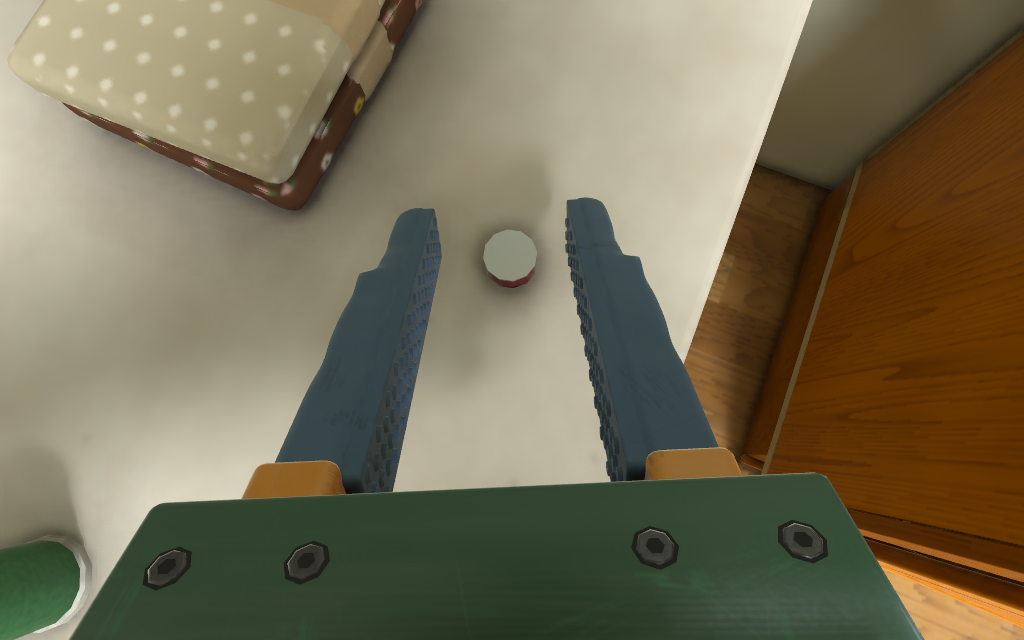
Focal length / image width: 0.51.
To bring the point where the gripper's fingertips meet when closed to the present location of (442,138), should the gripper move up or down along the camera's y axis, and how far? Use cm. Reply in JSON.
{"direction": "up", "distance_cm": 4.8}

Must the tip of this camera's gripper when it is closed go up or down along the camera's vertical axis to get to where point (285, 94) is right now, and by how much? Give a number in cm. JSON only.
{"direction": "up", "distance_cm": 4.9}

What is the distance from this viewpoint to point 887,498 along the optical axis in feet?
1.745

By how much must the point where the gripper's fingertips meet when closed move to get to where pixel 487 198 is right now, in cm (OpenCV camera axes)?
(-0.7, -2.2, 5.5)

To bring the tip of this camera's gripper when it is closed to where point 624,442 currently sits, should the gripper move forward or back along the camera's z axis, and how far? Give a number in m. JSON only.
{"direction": "back", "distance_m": 0.084}

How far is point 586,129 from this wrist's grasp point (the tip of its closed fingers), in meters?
0.087

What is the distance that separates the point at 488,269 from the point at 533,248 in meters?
0.019

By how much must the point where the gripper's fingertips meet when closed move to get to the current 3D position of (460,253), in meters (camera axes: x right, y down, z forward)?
(-0.018, 0.001, 0.051)

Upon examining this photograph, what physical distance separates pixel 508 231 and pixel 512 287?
0.072 feet

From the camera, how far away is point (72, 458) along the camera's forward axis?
0.667 ft

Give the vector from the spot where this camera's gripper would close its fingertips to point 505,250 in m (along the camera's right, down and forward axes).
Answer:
(0.001, 0.002, 0.038)

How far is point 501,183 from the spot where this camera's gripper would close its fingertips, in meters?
0.063

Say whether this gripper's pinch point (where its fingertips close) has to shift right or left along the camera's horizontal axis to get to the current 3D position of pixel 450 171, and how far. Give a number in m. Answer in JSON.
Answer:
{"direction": "left", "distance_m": 0.023}

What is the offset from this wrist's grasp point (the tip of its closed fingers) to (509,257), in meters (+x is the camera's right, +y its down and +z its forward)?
(0.002, 0.005, 0.037)

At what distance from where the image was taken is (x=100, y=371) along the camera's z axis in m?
0.210

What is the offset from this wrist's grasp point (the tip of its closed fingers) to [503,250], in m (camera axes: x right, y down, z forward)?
(0.000, 0.002, 0.038)

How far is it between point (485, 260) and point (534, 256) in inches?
0.73

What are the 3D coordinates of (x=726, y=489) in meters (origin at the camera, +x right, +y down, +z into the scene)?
(0.024, 0.019, 0.062)

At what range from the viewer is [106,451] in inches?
8.01

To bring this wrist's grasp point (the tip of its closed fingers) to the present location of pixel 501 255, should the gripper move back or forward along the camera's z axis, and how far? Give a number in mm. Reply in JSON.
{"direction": "forward", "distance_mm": 38}
